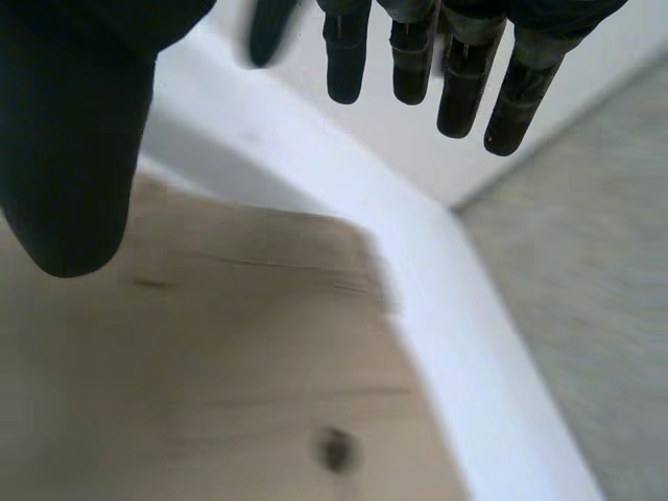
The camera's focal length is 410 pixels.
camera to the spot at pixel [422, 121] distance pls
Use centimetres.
78.0 cm.
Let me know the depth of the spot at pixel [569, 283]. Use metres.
0.701 m.
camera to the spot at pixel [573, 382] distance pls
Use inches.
25.1 in.
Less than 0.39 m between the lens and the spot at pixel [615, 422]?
No.
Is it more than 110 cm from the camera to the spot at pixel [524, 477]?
No.
